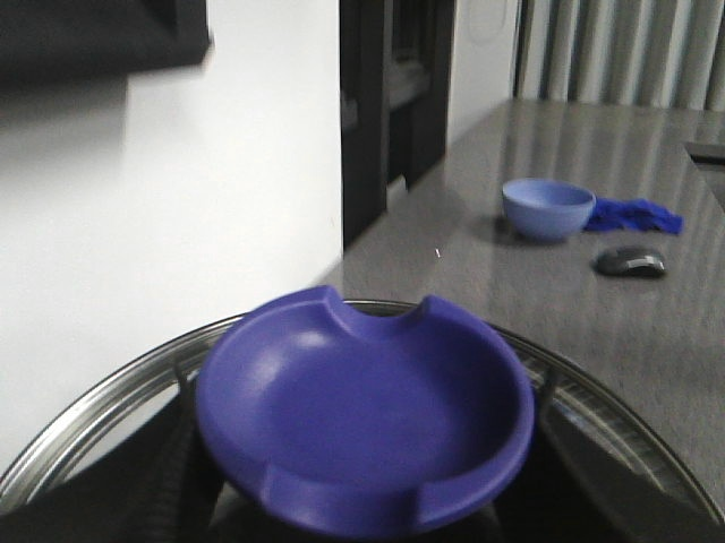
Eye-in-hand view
Q1. How wide does the blue bowl at <547, 209> measure?
A1. Around 13.4 centimetres across.

Q2. Need depth of the blue bowl at <547, 209> from the camera.
A2. Somewhere near 86.9 centimetres.

Q3. For this image, determine the depth of the blue cloth.
A3. Close to 98.5 centimetres.

